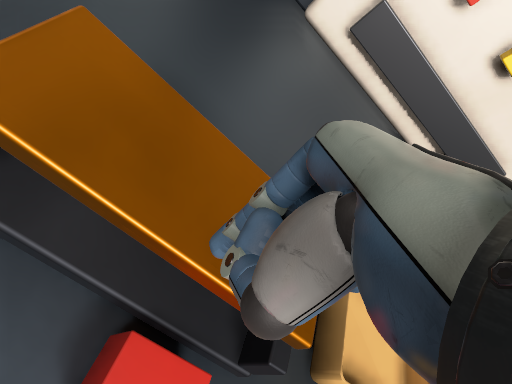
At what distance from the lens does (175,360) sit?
0.25m

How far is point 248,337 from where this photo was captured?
1.056ft

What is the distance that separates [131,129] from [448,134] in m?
0.95

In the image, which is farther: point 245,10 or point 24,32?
point 245,10

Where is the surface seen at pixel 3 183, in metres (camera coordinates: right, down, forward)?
(-0.192, -0.006, 0.241)

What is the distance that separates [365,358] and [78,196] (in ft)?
1.51

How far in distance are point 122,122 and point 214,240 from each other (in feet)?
0.41

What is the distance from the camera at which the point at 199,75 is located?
1.568 feet

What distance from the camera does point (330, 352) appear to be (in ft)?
1.28

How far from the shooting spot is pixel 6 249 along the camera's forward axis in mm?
247

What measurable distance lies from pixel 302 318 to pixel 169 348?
10.15 inches

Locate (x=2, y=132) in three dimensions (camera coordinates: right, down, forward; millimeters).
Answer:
(-137, -32, 172)

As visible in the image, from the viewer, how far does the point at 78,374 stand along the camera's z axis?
0.809 feet

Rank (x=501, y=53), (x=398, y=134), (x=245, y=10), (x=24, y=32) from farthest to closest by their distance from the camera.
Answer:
(x=398, y=134) → (x=501, y=53) → (x=245, y=10) → (x=24, y=32)

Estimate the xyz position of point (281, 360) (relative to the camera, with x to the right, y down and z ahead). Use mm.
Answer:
(23, 153, 287)

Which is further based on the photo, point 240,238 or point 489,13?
point 489,13

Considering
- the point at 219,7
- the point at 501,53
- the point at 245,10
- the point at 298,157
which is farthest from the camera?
the point at 501,53

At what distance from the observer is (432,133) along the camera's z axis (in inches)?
36.35

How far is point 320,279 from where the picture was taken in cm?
7.8

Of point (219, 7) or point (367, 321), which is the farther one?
point (219, 7)

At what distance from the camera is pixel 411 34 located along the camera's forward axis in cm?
79.3

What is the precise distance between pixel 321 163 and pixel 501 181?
0.154 ft

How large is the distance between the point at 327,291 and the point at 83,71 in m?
0.22
